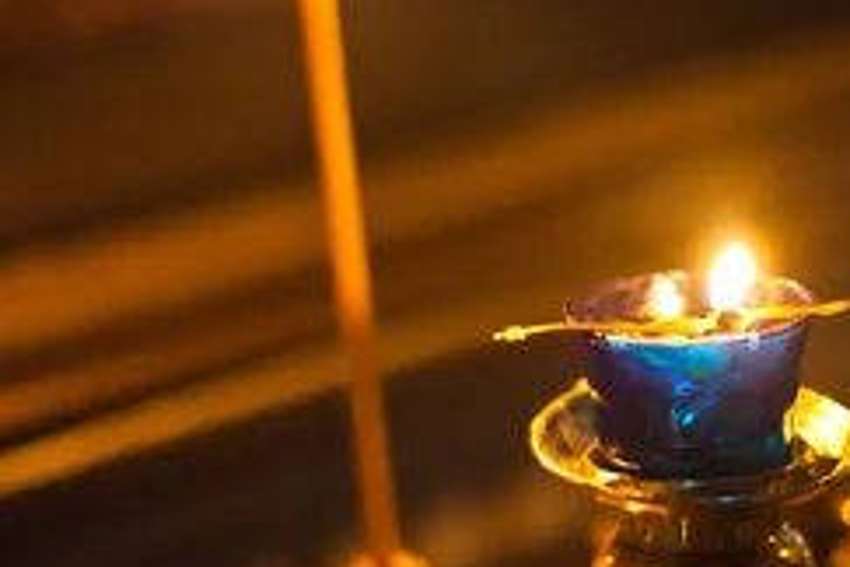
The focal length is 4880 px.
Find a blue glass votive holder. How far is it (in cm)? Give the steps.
Position in the image: (694, 379)
Edges: (585, 355), (792, 400)
Span in pixels = sqrt((792 - 585)^2 + (400 - 355)^2) = 212 px
True span ≈ 5.4 cm
Depth = focal length * true span / span in pixels = 4880 * 5.4 / 212 = 124.3 cm
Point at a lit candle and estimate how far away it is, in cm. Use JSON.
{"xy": [337, 148], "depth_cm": 138.9}
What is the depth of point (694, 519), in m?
1.253
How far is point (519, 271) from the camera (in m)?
2.057
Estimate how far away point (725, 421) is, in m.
1.238
